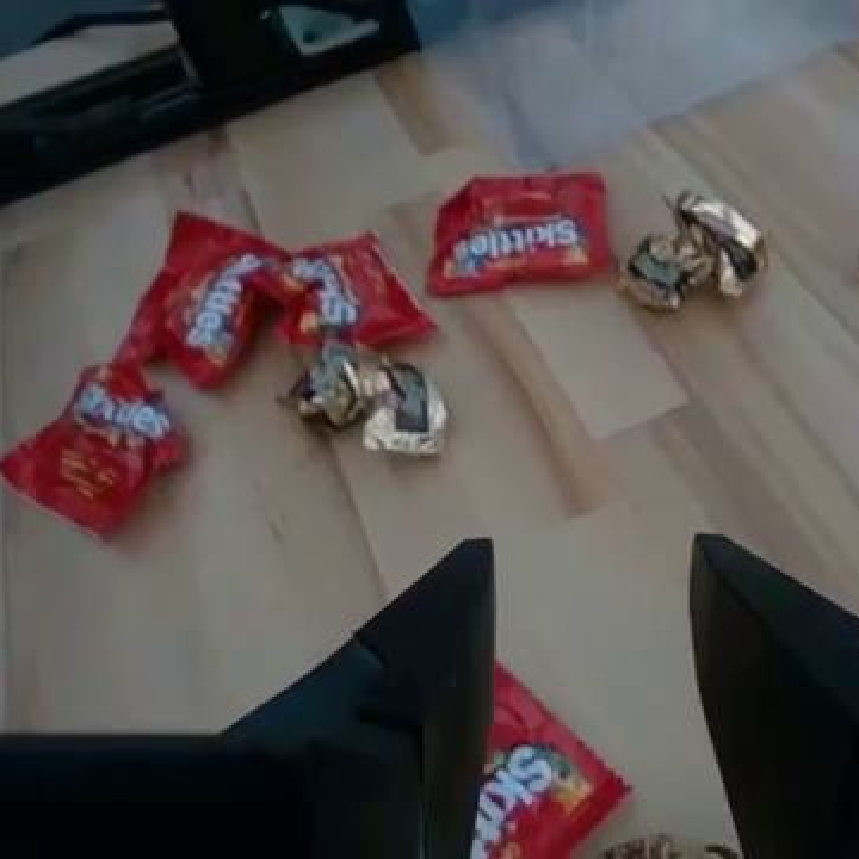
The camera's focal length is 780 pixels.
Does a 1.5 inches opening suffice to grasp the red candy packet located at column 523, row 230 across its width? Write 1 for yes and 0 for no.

0

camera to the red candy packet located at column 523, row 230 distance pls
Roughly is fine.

35 centimetres.

